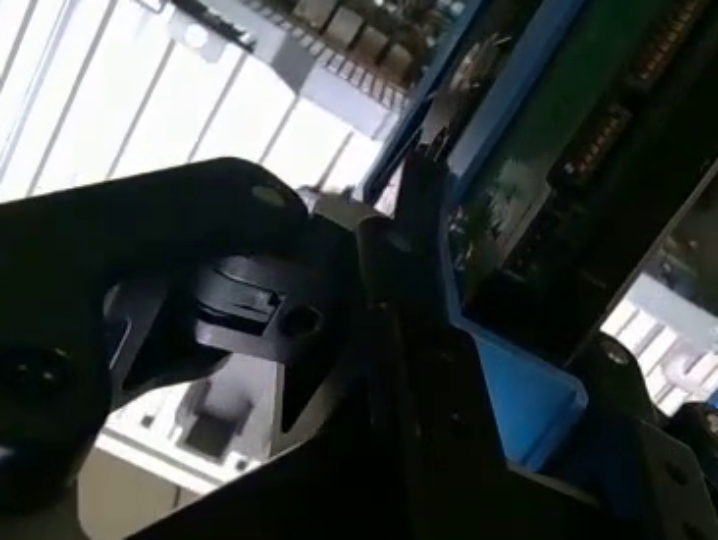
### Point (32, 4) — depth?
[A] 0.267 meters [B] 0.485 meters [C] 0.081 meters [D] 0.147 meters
B

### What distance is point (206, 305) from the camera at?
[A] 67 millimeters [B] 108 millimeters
B

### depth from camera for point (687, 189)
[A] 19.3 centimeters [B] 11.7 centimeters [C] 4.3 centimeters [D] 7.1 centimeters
B

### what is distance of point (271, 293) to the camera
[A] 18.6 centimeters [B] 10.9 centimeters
B

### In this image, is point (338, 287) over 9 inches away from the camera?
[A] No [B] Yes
A

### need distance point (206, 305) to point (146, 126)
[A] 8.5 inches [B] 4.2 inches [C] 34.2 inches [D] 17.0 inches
D

